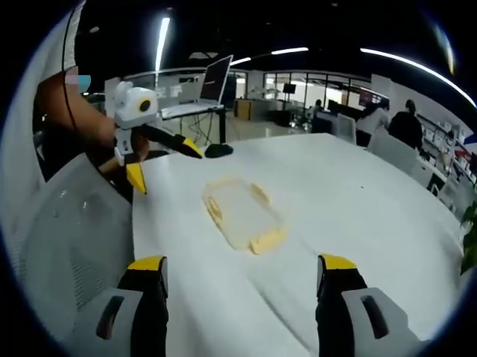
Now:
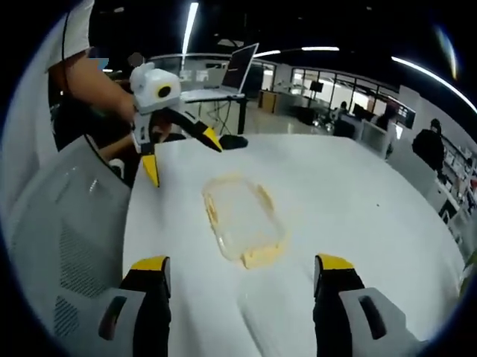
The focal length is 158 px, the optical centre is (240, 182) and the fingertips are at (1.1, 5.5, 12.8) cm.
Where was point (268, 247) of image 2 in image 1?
[270, 234]
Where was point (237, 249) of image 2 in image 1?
[242, 239]
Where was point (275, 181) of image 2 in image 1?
[267, 179]
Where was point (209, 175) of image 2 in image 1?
[205, 182]
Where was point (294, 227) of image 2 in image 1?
[290, 215]
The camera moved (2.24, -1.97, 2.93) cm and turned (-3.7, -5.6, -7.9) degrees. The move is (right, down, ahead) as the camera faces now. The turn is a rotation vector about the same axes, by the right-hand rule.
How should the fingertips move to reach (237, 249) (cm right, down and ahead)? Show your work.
Same point in image 1: (242, 239)
Lens distortion: small
Without the rotation = (242, 239) rotated by (3.7, 5.6, 7.9) degrees = (250, 229)
Parallax in y = 229 - 249 = -20 px
Pixels from centre = 229 - 182 = 47 px
Depth = (focal length * move down - pixels from centre * move ahead) / parallax = (158 * (-1.97) - 47 * 2.93) / (-20) = (-311.26 - 137.71) / (-20) = -448.97 / (-20) = 22.4 cm
Right of the camera ~ -0.5 cm
Down from the camera ~ 10.1 cm
Offset = (right, down, depth) - fingertips = (-0.5, 10.1, 22.4) - (1.1, 5.5, 12.8) = (-1.6, 4.6, 9.6) cm
Would closing now pinch that exact spot? no
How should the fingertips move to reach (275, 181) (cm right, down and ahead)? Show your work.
Same point in image 1: (267, 179)
Lens distortion: small
Without the rotation = (267, 179) rotated by (3.7, 5.6, 7.9) degrees = (284, 174)
Parallax in x = 284 - 275 = 9 px, too small to triangulate
Estimated depth ~ 36.4 cm
Right of the camera ~ 8.1 cm
Down from the camera ~ -0.4 cm
Offset = (right, down, depth) - fingertips = (8.1, -0.4, 36.4) - (1.1, 5.5, 12.8) = (7.0, -5.9, 23.6) cm
Would closing now pinch that exact spot? no
